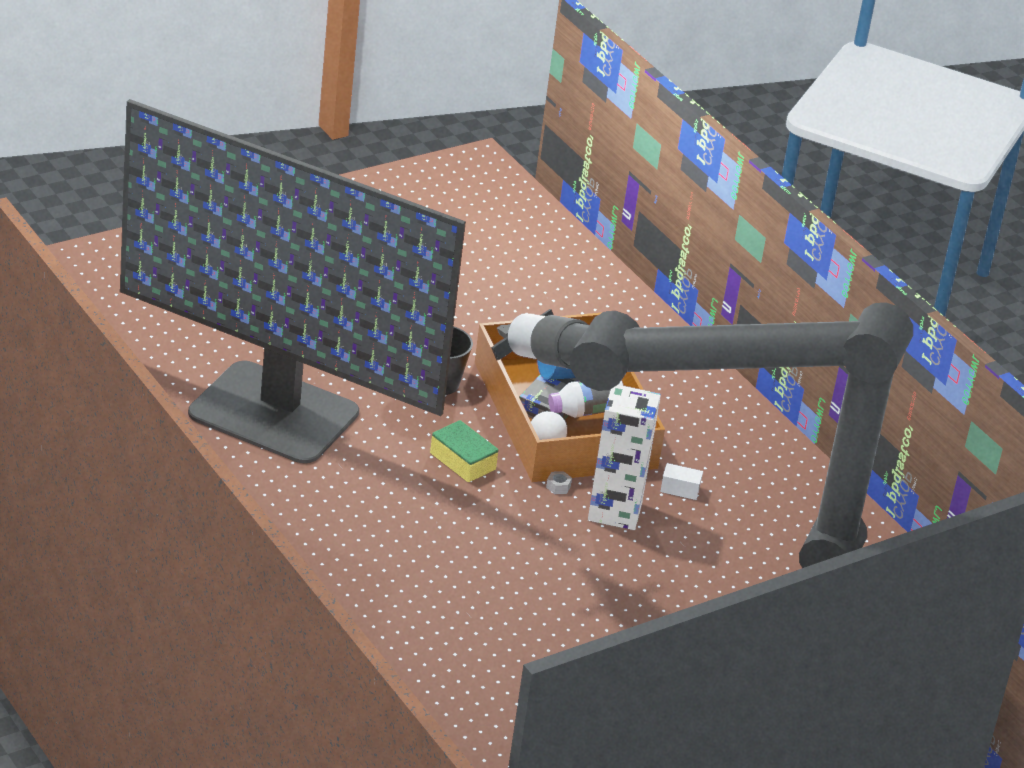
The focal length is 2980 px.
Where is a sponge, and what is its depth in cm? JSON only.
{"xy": [464, 451], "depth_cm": 438.5}
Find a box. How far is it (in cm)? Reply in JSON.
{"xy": [623, 457], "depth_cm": 426.9}
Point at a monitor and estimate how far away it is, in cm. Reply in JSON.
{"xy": [287, 278], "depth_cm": 431.6}
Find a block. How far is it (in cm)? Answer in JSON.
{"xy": [681, 481], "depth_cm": 440.1}
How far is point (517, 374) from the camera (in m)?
4.613
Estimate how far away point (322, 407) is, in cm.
448.1
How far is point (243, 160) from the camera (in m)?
4.240
